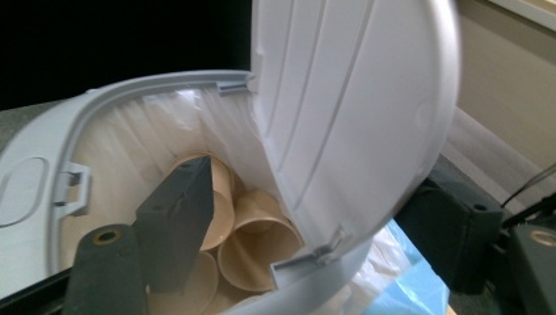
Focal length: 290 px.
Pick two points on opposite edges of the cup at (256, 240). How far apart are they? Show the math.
True size ≈ 7.6 cm
Edges: (228, 281), (279, 208)
Apparent size = √((279 − 228)² + (281 − 208)²) = 89 px
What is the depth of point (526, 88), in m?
1.150
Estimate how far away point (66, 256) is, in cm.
13.9
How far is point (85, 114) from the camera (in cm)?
18.9
